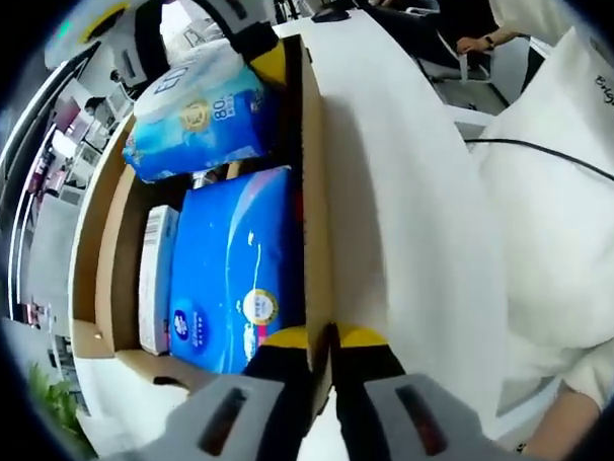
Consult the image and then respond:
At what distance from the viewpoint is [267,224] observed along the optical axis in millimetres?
121

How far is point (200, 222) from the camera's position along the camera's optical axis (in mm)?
137

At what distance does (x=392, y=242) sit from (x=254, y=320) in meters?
0.117

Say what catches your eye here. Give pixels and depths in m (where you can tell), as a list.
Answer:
- open cardboard shoe box (312,188)
- white table (405,209): 0.164 m

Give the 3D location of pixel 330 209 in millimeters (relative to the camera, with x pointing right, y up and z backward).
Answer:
(20, 18, -183)

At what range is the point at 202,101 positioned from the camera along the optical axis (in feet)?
0.280

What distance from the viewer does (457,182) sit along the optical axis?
158mm

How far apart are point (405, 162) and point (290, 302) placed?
0.520ft

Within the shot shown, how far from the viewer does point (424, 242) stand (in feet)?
0.499

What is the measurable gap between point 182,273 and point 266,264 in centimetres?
6.6

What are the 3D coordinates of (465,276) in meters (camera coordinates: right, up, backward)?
(0.126, -0.037, -0.133)

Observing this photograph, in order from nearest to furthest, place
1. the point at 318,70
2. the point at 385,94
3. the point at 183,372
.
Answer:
the point at 183,372, the point at 385,94, the point at 318,70

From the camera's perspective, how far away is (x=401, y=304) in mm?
143

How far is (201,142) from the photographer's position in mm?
98

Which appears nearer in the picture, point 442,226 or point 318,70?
point 442,226

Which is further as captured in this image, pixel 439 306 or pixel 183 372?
pixel 439 306

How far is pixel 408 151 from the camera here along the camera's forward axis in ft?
0.592

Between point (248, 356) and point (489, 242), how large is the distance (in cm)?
20.1
